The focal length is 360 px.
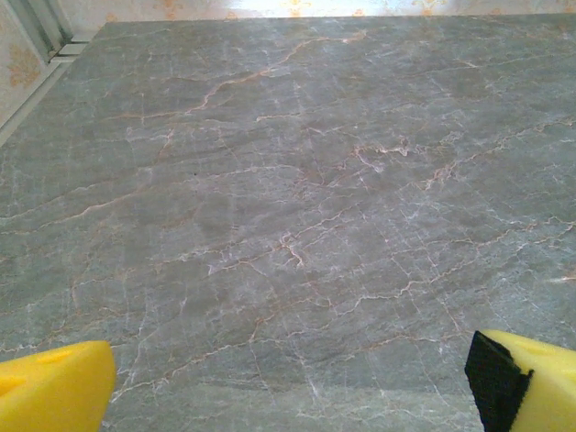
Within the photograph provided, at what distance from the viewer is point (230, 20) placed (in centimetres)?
39.1

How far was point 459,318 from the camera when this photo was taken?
17.0cm

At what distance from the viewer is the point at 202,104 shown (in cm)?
29.1

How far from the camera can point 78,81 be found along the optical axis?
32.4cm

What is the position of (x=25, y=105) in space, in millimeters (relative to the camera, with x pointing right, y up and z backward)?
(-229, 96, -310)

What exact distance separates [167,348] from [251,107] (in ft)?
0.625

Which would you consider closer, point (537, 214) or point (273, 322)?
point (273, 322)

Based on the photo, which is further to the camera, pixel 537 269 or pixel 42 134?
pixel 42 134

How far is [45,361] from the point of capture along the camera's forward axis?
73mm

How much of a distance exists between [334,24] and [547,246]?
297mm

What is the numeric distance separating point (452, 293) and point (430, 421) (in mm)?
61

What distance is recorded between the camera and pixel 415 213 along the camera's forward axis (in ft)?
0.692

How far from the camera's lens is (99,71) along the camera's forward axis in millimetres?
333

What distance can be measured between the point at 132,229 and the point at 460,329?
0.602 ft

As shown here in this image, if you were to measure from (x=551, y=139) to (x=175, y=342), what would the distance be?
0.888 ft

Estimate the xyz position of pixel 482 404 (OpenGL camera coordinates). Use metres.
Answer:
(0.044, -0.043, -0.081)

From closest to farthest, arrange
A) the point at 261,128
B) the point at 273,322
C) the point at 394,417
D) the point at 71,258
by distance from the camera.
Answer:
the point at 394,417, the point at 273,322, the point at 71,258, the point at 261,128

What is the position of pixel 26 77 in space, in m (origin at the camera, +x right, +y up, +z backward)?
(-0.276, 0.146, -0.375)

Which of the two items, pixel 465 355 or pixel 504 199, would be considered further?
pixel 504 199

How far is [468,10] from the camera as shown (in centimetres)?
37.5

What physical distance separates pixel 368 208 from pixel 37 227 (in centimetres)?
20.1

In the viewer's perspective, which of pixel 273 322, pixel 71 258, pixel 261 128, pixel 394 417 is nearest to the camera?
pixel 394 417

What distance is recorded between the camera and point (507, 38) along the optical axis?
1.110 feet
